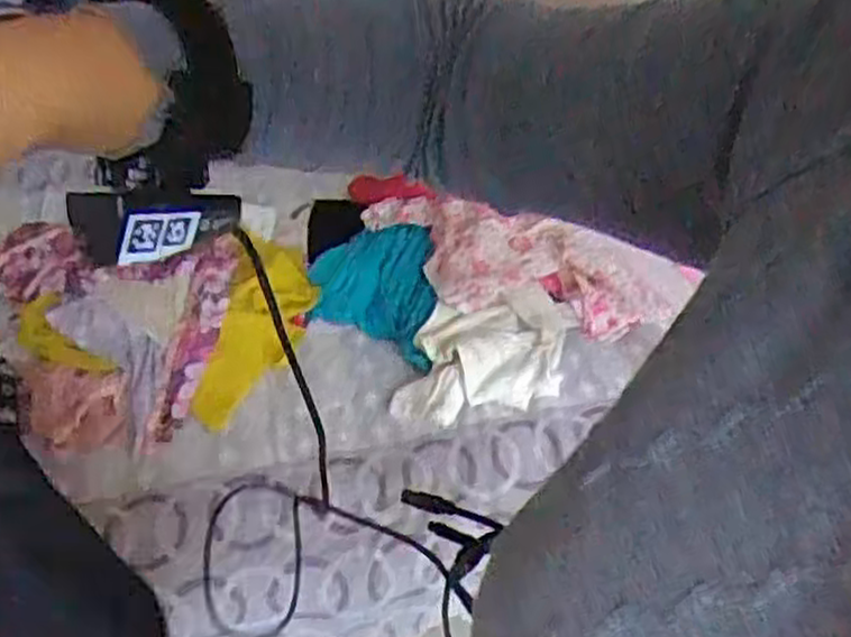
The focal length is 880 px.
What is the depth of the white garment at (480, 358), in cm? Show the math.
Opposite edges: (389, 403), (561, 378)
Physical span ≈ 22.6 cm
Span in the image = √((561 - 389)² + (403 - 378)²) = 174 px
Distance from the camera = focal length · physical span / span in the image = 880 · 22.6 / 174 = 114.3 cm
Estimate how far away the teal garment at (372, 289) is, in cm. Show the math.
Opposite edges: (417, 225), (417, 370)
Physical span ≈ 20.2 cm
Span in the image = 370 - 225 = 145 px
Distance from the camera = focal length · physical span / span in the image = 880 · 20.2 / 145 = 122.6 cm
